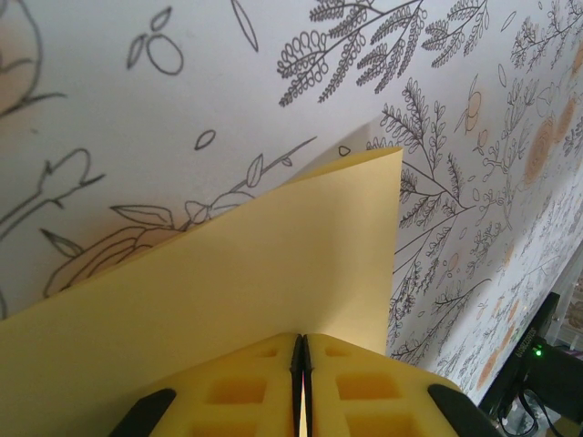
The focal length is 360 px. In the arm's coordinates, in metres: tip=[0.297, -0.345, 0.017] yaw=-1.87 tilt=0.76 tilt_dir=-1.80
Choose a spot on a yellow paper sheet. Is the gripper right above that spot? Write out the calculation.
Yellow paper sheet: at (298, 259)
Spot straight below the gripper: (297, 345)
Gap right in the picture ≈ -0.001 m
Gap up in the picture ≈ 0.028 m
Picture right, in the arm's axes = (cos(yaw), sin(yaw)) = (cos(-1.87), sin(-1.87)) = (-0.295, -0.956)
Picture up, in the arm's axes = (-sin(yaw), cos(yaw)) = (0.956, -0.295)
Move = gap right × picture right + gap up × picture up = -0.001 × (-0.295, -0.956) + 0.028 × (0.956, -0.295) = (0.027, -0.007) m
Target = tip + move = (0.297, -0.345) + (0.027, -0.007) = (0.324, -0.352) m
Length of the move = √(0.027² + (-0.007)²) = 0.028 m
Lined up (within 0.02 m)? 0.028 ≥ 0.02, so no
